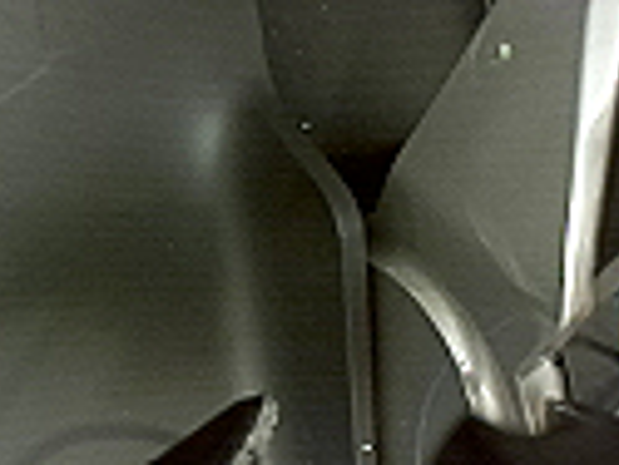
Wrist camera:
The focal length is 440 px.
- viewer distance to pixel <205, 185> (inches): 6.6
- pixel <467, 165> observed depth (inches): 5.2
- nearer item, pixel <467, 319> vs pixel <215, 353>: pixel <467, 319>
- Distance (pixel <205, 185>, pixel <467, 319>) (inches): 4.1
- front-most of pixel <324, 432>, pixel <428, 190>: pixel <428, 190>
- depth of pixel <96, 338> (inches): 6.1
